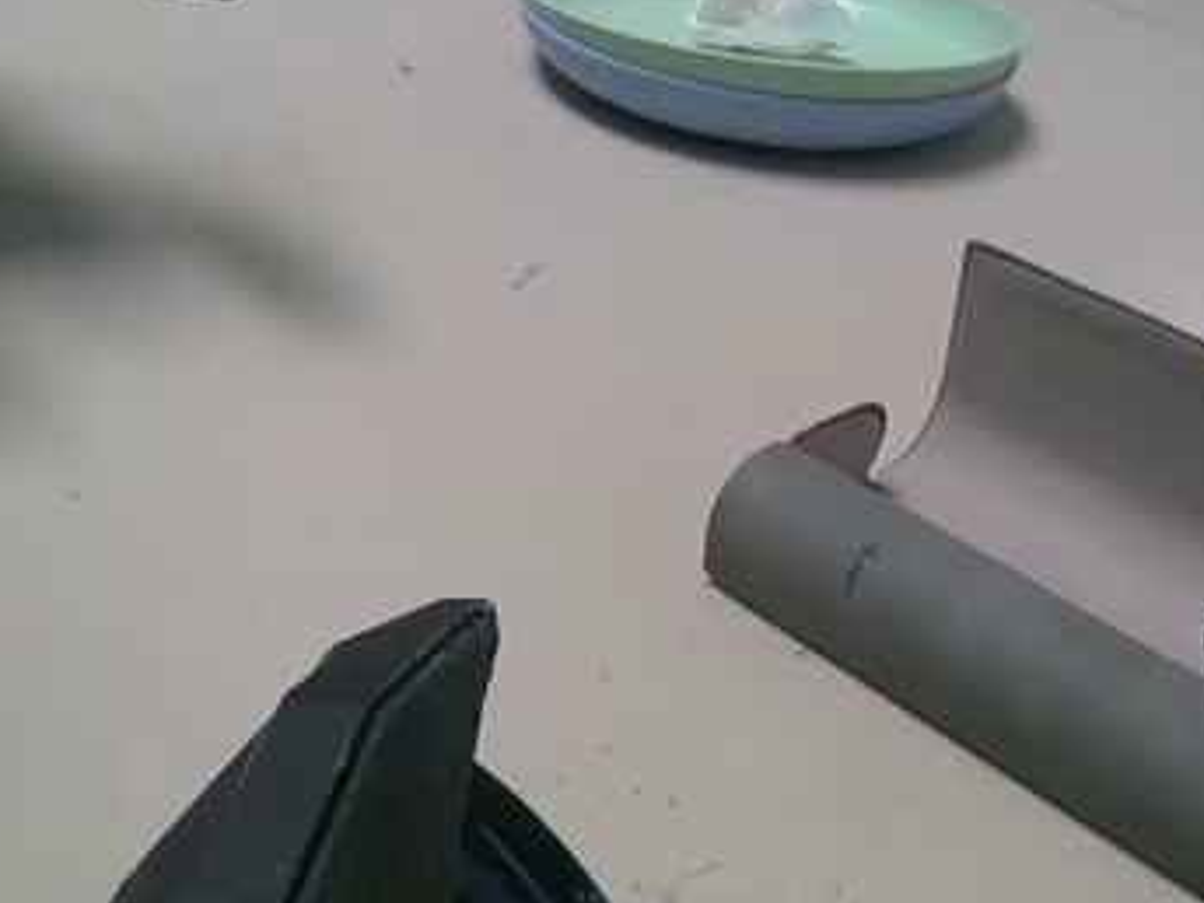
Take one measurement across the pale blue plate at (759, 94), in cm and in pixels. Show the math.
True size ≈ 14.4 cm
Edges: (551, 65), (964, 123)
Size in pixels = √((964 - 551)² + (123 - 65)²) = 417 px
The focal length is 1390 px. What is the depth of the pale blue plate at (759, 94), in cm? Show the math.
Distance = focal length × true size / size in pixels = 1390 × 14.4 / 417 = 48.0 cm
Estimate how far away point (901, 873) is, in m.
0.225
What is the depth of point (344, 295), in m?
0.355
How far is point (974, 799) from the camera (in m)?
0.241
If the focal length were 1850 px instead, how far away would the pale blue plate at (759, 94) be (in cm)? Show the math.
Distance = focal length × true size / size in pixels = 1850 × 14.4 / 417 = 63.9 cm
